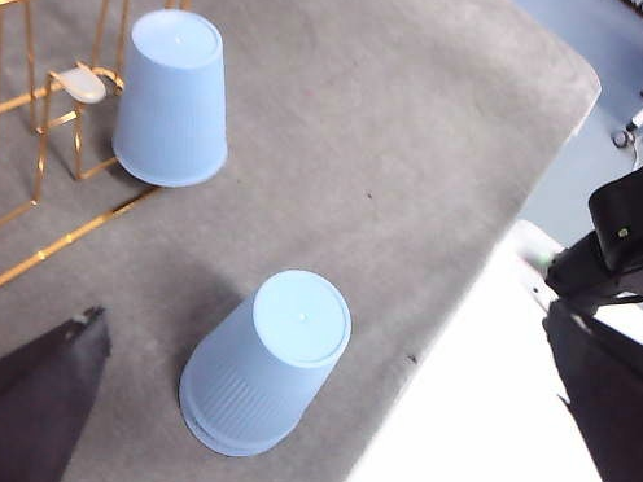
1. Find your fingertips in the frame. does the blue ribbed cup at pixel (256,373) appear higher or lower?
lower
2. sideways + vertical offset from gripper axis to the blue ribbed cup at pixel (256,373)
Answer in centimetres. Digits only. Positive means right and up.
[-4.1, -13.9]
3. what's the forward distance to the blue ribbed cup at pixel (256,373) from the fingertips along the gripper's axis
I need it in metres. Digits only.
0.156
